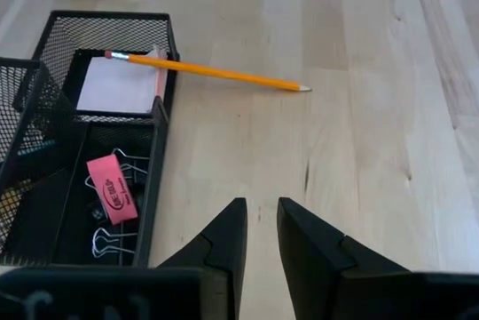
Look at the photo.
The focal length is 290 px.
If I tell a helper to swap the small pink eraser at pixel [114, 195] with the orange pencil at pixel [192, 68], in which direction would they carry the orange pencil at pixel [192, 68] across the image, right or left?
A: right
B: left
B
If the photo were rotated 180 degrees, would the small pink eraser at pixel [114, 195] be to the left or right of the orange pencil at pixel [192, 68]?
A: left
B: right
B
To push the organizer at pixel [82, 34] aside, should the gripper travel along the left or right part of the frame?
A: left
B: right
A
